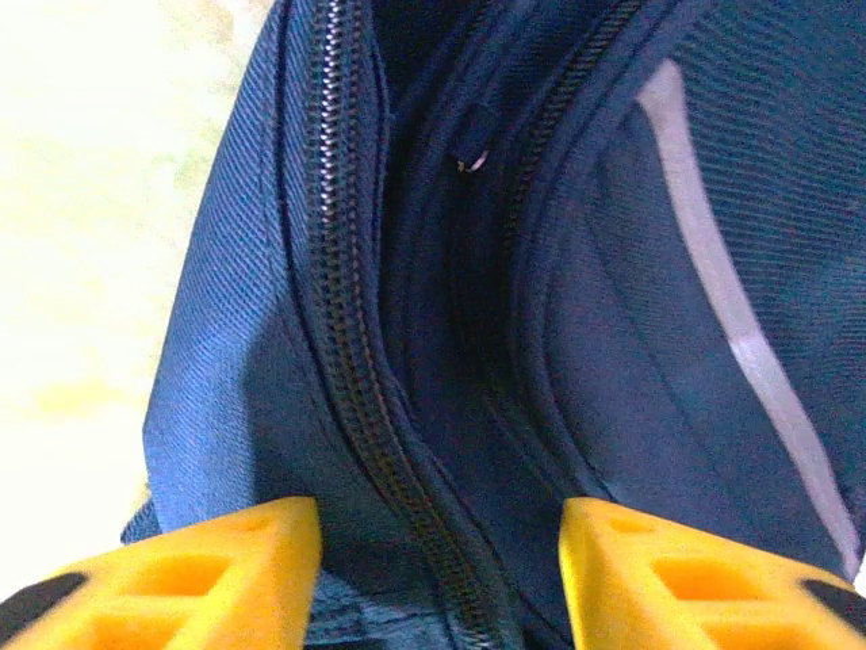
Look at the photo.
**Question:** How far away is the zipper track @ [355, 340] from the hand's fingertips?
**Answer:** 0.035 metres.

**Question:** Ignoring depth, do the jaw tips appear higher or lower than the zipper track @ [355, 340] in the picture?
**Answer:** Lower.

